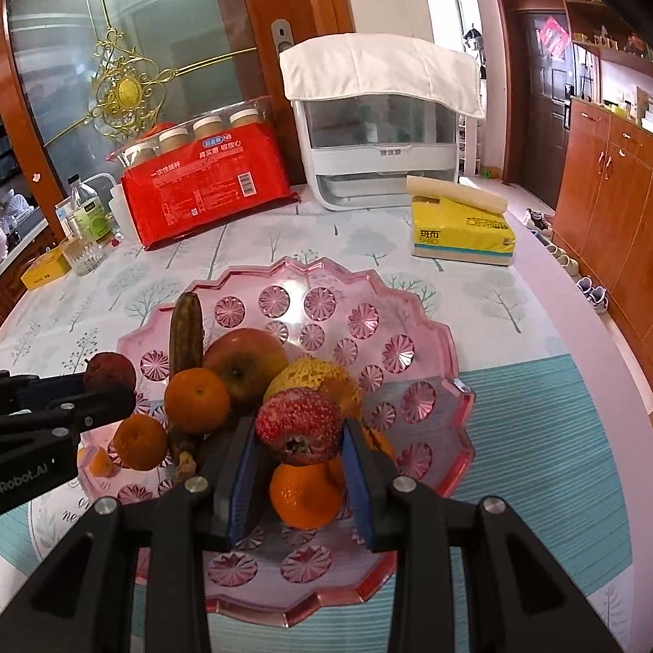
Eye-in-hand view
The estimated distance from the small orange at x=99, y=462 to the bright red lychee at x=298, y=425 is 17 centimeters.
